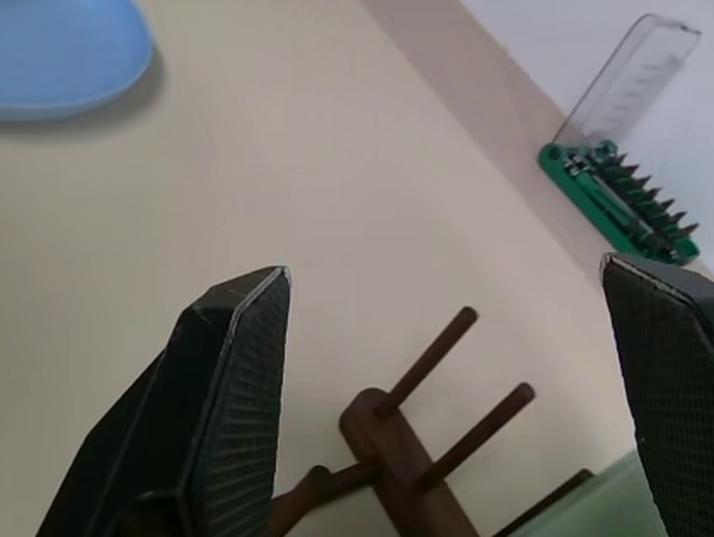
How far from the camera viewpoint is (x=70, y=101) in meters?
0.353

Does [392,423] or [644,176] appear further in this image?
[644,176]

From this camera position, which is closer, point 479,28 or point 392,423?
point 392,423

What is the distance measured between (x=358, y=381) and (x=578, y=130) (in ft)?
1.448

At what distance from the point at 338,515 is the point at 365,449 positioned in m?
0.032

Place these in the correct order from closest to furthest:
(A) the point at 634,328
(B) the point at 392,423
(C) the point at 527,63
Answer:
(A) the point at 634,328 → (B) the point at 392,423 → (C) the point at 527,63

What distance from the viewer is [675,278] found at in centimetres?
8.3

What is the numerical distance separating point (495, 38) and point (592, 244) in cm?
34.6

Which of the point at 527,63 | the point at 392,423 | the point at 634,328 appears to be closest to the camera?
the point at 634,328

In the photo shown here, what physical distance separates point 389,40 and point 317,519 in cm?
49.5

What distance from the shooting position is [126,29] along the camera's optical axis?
0.427m

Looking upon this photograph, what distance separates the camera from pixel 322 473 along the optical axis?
0.287 m

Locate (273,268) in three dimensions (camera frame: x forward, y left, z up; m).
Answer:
(0.096, 0.012, 0.000)

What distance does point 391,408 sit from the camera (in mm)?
311

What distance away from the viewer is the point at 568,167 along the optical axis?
2.007ft

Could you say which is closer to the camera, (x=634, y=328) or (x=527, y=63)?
(x=634, y=328)

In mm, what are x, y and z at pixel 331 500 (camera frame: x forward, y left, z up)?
(290, 11, -98)

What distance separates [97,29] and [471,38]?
0.456 m

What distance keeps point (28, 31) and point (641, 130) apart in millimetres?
556

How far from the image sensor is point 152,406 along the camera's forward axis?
0.067m

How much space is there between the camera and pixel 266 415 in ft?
0.283

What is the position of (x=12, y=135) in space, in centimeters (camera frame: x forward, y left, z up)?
(33.9, 17.2, 6.7)

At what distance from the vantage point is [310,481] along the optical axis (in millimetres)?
280
